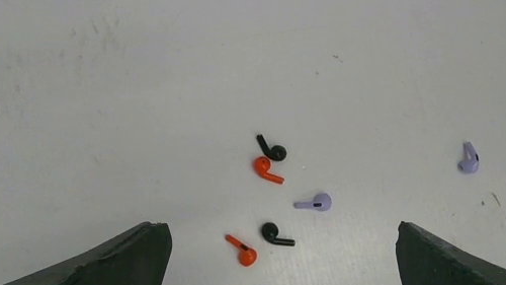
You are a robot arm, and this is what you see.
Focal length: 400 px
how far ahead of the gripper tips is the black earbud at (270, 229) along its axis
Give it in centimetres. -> Roughly 11.0 centimetres
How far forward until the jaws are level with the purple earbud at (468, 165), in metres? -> Roughly 0.185 metres
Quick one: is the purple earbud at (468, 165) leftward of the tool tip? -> No
